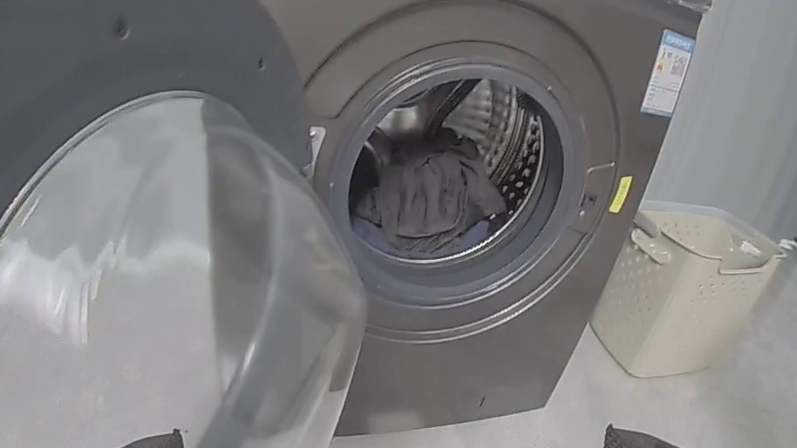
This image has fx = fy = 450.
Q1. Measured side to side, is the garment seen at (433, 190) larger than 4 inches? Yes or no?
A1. yes

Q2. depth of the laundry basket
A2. 32 inches

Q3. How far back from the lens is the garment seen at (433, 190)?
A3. 27 inches

